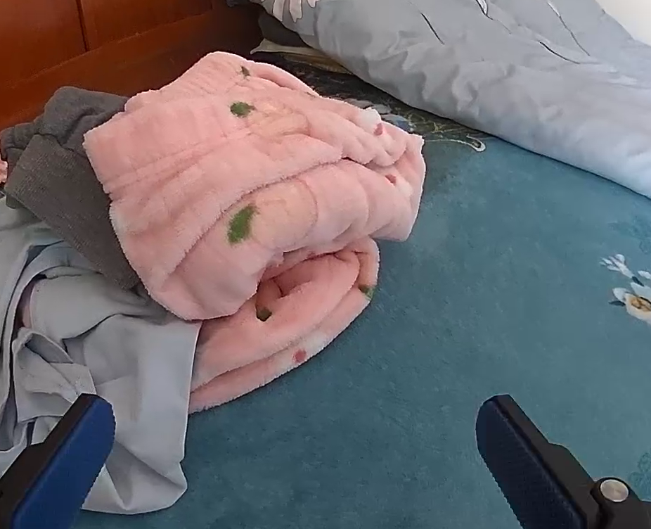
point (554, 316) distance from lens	0.294 metres
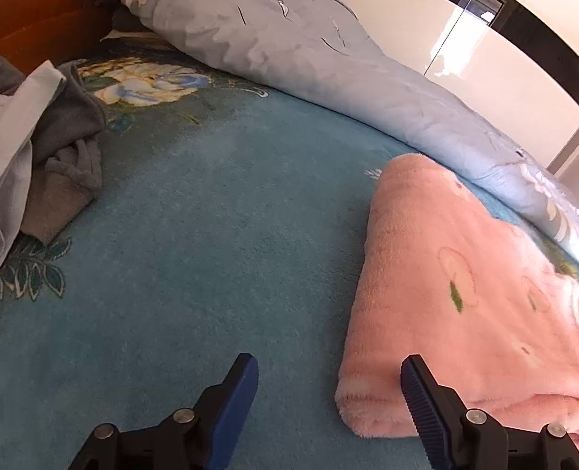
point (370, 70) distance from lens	0.548 metres
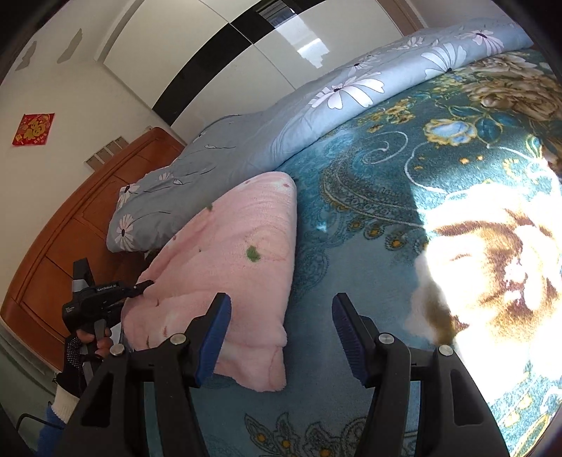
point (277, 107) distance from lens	1.020 metres
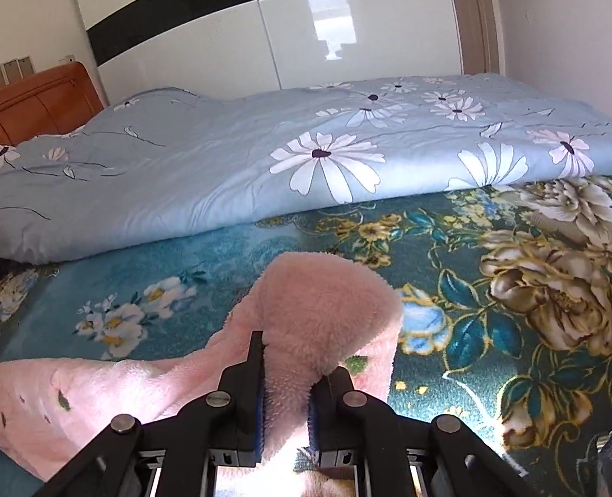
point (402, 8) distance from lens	1.280 metres
